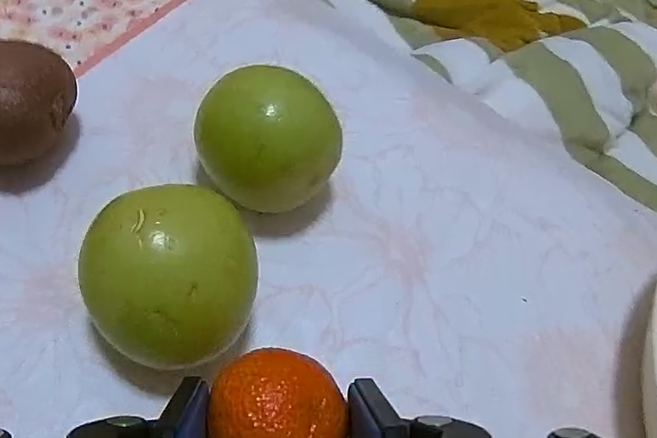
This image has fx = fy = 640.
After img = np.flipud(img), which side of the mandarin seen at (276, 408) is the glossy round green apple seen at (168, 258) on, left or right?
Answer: Left.
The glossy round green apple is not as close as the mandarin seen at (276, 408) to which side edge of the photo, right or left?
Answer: Right.
